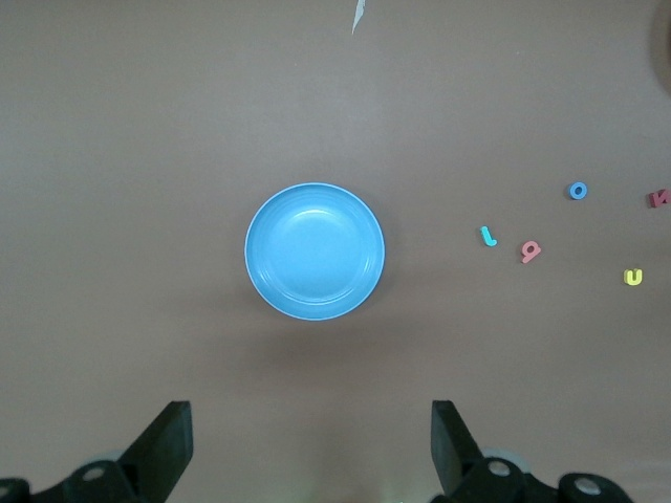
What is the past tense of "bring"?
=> Brought
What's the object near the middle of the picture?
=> A blue plate
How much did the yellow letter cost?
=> The photo can't tell me what the yellow letter cost.
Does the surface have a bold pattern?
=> No, it looks plain and greyish-brown, with soft shadows and reflections.
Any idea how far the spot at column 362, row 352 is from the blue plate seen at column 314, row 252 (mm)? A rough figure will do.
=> Around 174 millimetres
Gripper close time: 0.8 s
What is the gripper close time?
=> 0.8 s
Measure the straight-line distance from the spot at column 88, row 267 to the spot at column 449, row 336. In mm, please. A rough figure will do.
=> Around 549 millimetres
